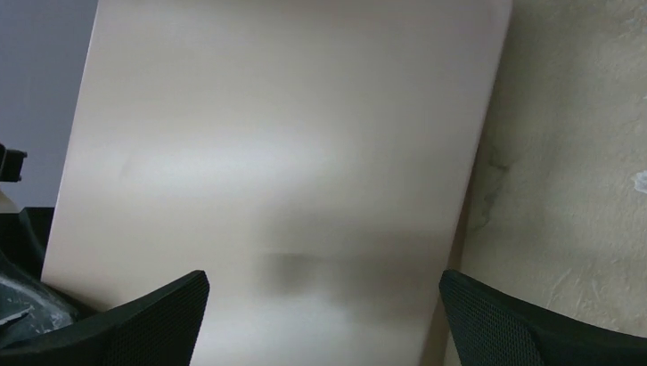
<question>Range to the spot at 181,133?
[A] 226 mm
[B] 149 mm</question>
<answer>B</answer>
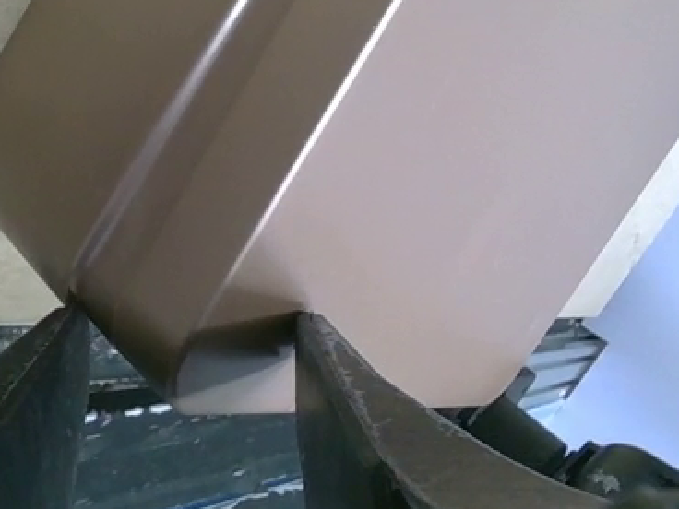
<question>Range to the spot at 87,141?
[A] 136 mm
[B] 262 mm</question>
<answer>A</answer>
